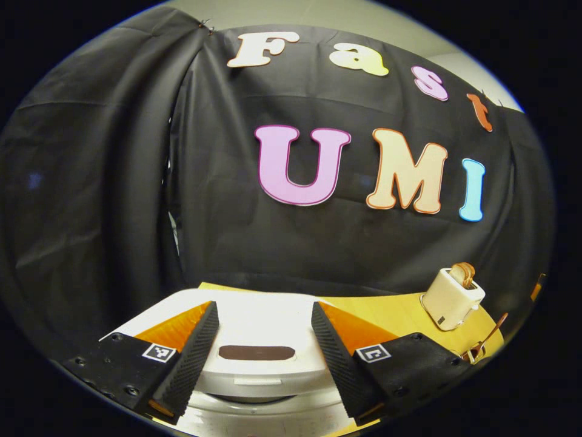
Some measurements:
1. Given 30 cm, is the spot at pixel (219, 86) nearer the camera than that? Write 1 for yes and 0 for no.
0
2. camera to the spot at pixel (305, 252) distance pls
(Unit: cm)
Approximately 67.5 cm.
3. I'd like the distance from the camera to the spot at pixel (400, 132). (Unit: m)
Roughly 0.517 m.
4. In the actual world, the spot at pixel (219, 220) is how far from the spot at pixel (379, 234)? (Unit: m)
It comes to 0.566 m.
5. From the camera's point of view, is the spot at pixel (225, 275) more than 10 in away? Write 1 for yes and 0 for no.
1
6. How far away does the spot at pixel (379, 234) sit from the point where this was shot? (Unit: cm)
About 62.9 cm.
